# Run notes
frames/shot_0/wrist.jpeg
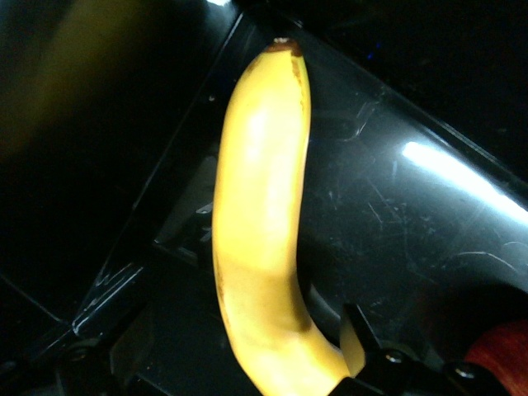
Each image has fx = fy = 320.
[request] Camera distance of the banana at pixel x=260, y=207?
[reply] Measured from the camera, the banana at pixel x=260, y=207 is 0.123 m away.
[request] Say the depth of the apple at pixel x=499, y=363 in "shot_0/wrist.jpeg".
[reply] The range from the camera to the apple at pixel x=499, y=363 in "shot_0/wrist.jpeg" is 0.138 m.
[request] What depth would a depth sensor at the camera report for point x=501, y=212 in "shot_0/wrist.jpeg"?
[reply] The z-distance from the camera to point x=501, y=212 in "shot_0/wrist.jpeg" is 0.152 m.
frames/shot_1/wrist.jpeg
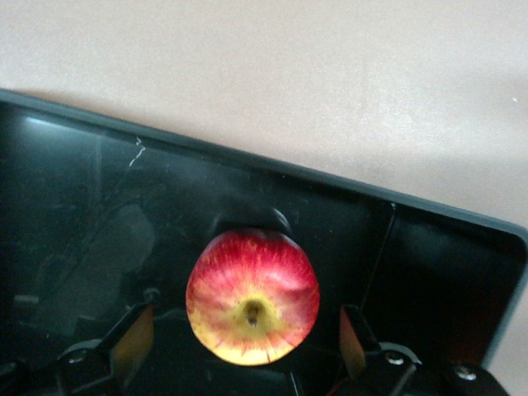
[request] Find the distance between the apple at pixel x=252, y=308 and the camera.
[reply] In this image, the depth of the apple at pixel x=252, y=308 is roughly 0.165 m.
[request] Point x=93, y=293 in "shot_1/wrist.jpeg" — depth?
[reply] Along the camera's viewing axis, point x=93, y=293 in "shot_1/wrist.jpeg" is 0.221 m out.
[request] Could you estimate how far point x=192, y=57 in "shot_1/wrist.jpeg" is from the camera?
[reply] The image puts point x=192, y=57 in "shot_1/wrist.jpeg" at a depth of 0.198 m.
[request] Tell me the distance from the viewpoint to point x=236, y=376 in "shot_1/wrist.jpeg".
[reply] The depth of point x=236, y=376 in "shot_1/wrist.jpeg" is 0.240 m.
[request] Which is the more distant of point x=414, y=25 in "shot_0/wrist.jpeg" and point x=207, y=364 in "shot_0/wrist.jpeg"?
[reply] Looking at point x=414, y=25 in "shot_0/wrist.jpeg" and point x=207, y=364 in "shot_0/wrist.jpeg", the one further back is point x=207, y=364 in "shot_0/wrist.jpeg".
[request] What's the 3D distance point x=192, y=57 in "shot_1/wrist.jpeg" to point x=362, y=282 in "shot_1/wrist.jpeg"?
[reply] The distance from point x=192, y=57 in "shot_1/wrist.jpeg" to point x=362, y=282 in "shot_1/wrist.jpeg" is 0.191 m.
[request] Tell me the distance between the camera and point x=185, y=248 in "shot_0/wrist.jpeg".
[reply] Measured from the camera, point x=185, y=248 in "shot_0/wrist.jpeg" is 0.178 m away.
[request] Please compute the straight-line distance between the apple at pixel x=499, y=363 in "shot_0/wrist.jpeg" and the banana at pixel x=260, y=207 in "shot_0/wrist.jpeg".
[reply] The distance of the apple at pixel x=499, y=363 in "shot_0/wrist.jpeg" from the banana at pixel x=260, y=207 in "shot_0/wrist.jpeg" is about 0.125 m.
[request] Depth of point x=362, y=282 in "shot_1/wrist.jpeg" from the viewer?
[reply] Along the camera's viewing axis, point x=362, y=282 in "shot_1/wrist.jpeg" is 0.233 m out.
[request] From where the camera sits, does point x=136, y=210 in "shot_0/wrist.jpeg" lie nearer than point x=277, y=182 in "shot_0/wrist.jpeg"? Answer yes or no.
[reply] No.
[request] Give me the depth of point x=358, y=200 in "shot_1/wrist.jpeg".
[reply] The depth of point x=358, y=200 in "shot_1/wrist.jpeg" is 0.221 m.
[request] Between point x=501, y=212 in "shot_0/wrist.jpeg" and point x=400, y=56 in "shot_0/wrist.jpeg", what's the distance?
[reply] The straight-line distance between point x=501, y=212 in "shot_0/wrist.jpeg" and point x=400, y=56 in "shot_0/wrist.jpeg" is 0.089 m.
